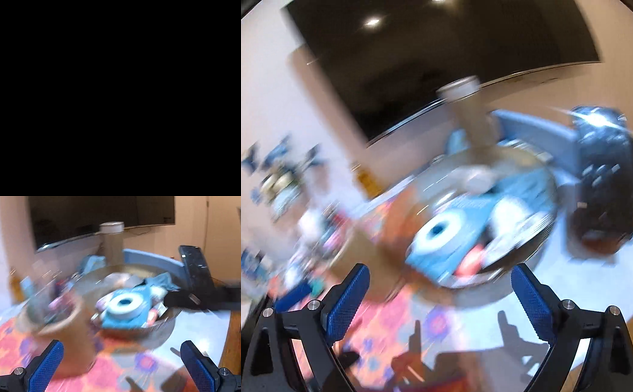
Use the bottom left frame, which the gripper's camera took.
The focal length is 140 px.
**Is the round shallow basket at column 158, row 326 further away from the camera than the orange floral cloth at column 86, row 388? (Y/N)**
Y.

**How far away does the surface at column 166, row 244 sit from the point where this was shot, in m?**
1.12

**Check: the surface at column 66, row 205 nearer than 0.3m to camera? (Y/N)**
N.

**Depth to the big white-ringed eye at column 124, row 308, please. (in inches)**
10

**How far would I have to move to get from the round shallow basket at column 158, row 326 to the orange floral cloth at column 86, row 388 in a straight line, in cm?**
16

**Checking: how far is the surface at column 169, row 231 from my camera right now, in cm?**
107

